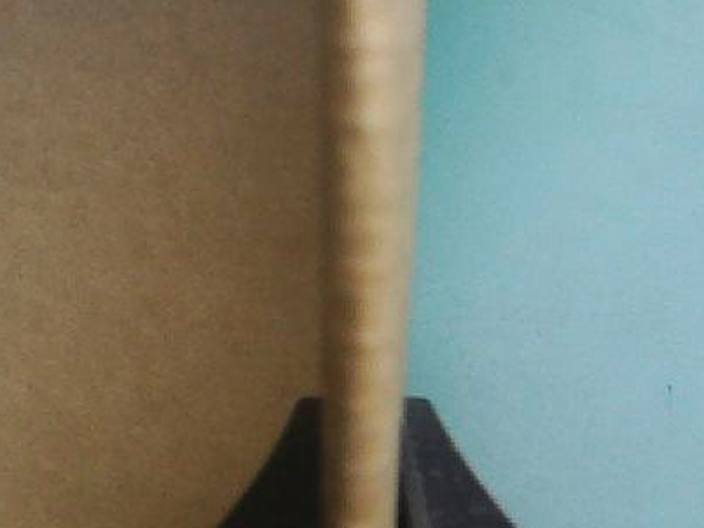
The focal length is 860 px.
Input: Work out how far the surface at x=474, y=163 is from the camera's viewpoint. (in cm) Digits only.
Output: 40.5
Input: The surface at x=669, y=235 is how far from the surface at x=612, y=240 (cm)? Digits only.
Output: 2.5
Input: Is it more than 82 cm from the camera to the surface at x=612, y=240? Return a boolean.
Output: false
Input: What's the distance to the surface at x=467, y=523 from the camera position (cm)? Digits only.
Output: 8.7
